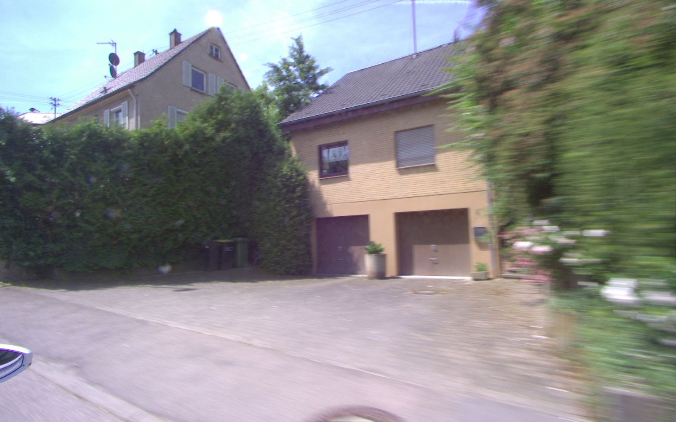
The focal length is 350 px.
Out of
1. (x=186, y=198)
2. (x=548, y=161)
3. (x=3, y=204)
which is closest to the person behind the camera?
(x=548, y=161)

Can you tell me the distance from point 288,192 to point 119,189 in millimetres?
5303

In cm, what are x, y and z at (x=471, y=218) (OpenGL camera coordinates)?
(412, -4, -1071)

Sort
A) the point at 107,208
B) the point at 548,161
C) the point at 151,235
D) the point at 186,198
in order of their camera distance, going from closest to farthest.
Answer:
the point at 548,161, the point at 107,208, the point at 151,235, the point at 186,198

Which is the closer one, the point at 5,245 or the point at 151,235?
the point at 5,245

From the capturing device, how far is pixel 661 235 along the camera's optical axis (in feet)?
7.47

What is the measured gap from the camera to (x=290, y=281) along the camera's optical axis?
417 inches

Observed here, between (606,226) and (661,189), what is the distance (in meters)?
0.44

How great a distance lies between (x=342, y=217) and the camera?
43.6 ft

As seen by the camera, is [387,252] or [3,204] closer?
[3,204]

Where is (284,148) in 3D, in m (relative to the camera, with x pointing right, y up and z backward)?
(-2.27, 2.80, -14.61)

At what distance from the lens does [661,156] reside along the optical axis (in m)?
2.49

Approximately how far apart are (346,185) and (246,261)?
4635 mm

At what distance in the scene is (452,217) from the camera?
1132cm

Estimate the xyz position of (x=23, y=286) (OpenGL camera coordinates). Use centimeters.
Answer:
(-691, -146, -758)

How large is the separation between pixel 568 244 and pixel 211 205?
36.4 feet

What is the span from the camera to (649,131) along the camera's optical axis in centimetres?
256

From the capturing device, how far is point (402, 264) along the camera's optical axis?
12081mm

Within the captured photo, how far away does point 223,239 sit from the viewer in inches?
492

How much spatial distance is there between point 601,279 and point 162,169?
11150 mm

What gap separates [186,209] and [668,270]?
464 inches

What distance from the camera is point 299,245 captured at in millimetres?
12672

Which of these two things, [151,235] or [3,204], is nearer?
[3,204]
